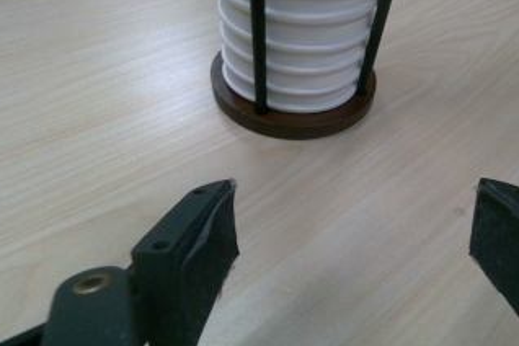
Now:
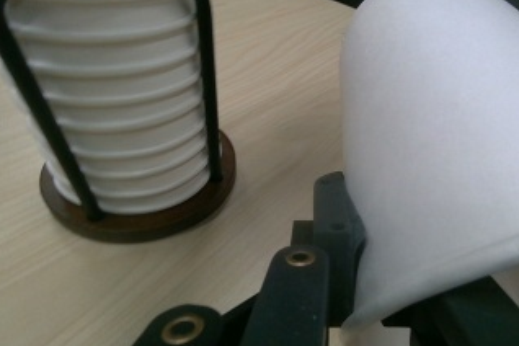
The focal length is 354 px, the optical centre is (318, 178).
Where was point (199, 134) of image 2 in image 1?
[363, 42]
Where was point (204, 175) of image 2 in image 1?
[353, 87]
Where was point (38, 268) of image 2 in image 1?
[215, 149]
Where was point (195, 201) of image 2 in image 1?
[344, 109]
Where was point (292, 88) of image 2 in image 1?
[417, 22]
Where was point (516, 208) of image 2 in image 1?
out of view
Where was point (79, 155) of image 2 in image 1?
[269, 46]
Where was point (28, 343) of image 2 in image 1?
hidden
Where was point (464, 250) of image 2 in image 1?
out of view
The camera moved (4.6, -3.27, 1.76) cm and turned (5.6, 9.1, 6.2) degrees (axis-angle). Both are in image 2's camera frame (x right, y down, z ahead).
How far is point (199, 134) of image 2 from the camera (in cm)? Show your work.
Same point in image 1: (363, 42)
Lens distortion: small
Without the rotation = (363, 42) rotated by (-5.6, -9.1, -6.2) degrees = (294, 80)
Disparity in x = 294 - 199 = 95 px
Pixels from centre = 294 - 318 = -24 px
Depth = (focal length * move right - pixels from centre * move ahead) / disparity = (354 * 4.6 - (-24) * 1.76) / 95 = (1628.4 - (-42.24)) / 95 = 1670.64 / 95 = 17.6 cm
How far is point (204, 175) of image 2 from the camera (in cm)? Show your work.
Same point in image 1: (353, 87)
Lens distortion: small
Without the rotation = (353, 87) rotated by (-5.6, -9.1, -6.2) degrees = (289, 123)
Disparity in x = 289 - 204 = 85 px
Pixels from centre = 289 - 318 = -29 px
Depth = (focal length * move right - pixels from centre * move ahead) / disparity = (354 * 4.6 - (-29) * 1.76) / 85 = (1628.4 - (-51.04)) / 85 = 1679.44 / 85 = 19.8 cm
